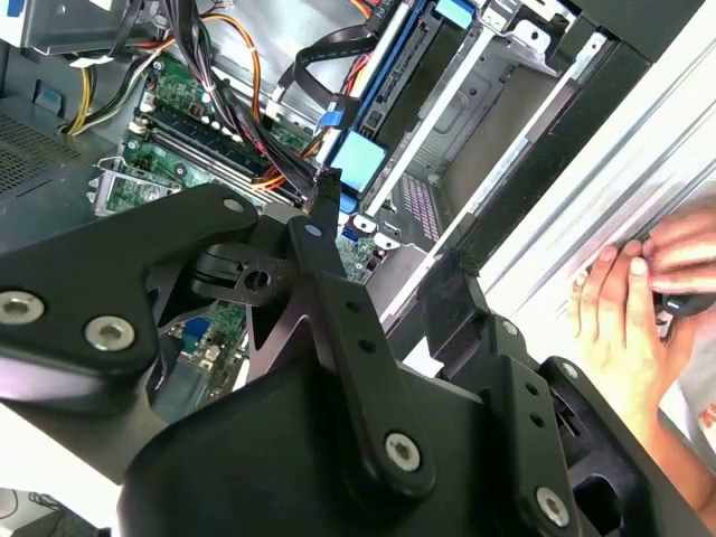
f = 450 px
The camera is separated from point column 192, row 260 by 92 millimeters.
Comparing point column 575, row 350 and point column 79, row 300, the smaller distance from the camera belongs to point column 79, row 300.
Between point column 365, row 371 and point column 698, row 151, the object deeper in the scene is point column 698, row 151.
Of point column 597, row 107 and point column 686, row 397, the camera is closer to point column 597, row 107.
